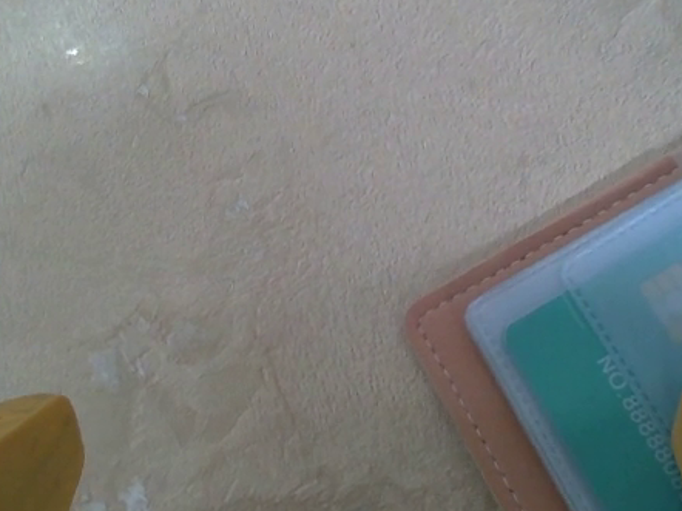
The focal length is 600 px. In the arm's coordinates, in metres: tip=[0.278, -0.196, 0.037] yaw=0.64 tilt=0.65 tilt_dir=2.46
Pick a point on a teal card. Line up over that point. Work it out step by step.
Teal card: pixel (616, 448)
Spot straight below the gripper: (391, 392)
Gap right in the image ≈ 0.038 m
Gap up in the image ≈ -0.006 m
Image right, in the arm's axes = (cos(yaw), sin(yaw)) = (cos(0.64), sin(0.64)) = (0.802, 0.597)
Image up, in the arm's axes = (-sin(yaw), cos(yaw)) = (-0.597, 0.802)
Move = gap right · image right + gap up · image up = 0.038 · (0.802, 0.597) + (-0.006) · (-0.597, 0.802) = (0.034, 0.018) m
Target = tip + move = (0.278, -0.196) + (0.034, 0.018) = (0.312, -0.178) m
Distance to move = √(0.034² + 0.018²) = 0.038 m
Lined up to begin with (within 0.02 m)? 0.038 ≥ 0.02, so no
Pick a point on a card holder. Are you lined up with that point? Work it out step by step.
Card holder: pixel (551, 301)
Spot straight below the gripper: (391, 392)
Gap right in the image ≈ 0.029 m
Gap up in the image ≈ 0.017 m
Image right, in the arm's axes = (cos(yaw), sin(yaw)) = (cos(0.64), sin(0.64)) = (0.802, 0.597)
Image up, in the arm's axes = (-sin(yaw), cos(yaw)) = (-0.597, 0.802)
Move = gap right · image right + gap up · image up = 0.029 · (0.802, 0.597) + 0.017 · (-0.597, 0.802) = (0.013, 0.031) m
Target = tip + move = (0.278, -0.196) + (0.013, 0.031) = (0.291, -0.165) m
Distance to move = √(0.013² + 0.031²) = 0.034 m
Lined up (within 0.02 m)? 0.034 ≥ 0.02, so no
